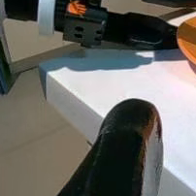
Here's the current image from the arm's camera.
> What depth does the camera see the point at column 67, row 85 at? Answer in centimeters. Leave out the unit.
27.1
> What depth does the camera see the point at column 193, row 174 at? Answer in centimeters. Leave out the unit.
17.9
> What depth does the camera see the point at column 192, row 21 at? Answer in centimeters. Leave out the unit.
31.7
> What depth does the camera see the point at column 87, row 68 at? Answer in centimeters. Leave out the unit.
29.0
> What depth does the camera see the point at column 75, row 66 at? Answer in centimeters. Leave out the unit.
29.4
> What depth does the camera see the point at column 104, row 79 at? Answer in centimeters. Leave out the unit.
27.1
